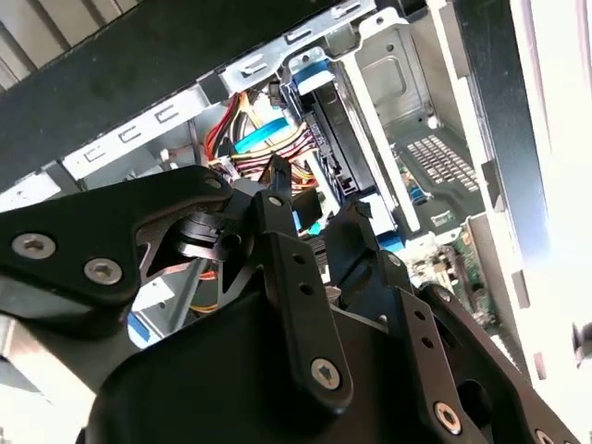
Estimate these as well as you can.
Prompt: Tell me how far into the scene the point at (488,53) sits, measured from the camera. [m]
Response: 0.153 metres

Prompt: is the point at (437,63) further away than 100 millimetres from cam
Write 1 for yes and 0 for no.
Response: 1

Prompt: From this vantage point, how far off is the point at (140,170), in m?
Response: 0.313 metres

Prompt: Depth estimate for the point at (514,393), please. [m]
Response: 0.085 metres

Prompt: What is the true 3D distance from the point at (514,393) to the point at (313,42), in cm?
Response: 15.4 centimetres

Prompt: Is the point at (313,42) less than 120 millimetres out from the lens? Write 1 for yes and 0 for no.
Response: 0

